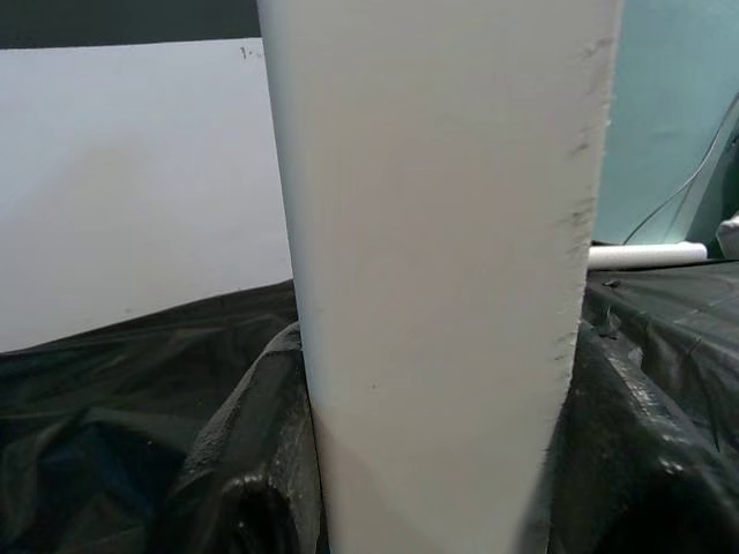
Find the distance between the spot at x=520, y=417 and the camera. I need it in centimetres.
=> 7.0 cm
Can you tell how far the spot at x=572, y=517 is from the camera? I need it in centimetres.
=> 6.8 cm
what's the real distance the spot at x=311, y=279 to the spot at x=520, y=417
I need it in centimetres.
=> 3.7 cm
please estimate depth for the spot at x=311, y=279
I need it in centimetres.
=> 6.4 cm
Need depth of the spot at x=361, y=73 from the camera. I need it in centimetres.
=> 5.6 cm
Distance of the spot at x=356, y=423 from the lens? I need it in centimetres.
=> 7.0 cm
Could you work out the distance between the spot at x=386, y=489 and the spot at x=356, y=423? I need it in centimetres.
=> 1.4 cm
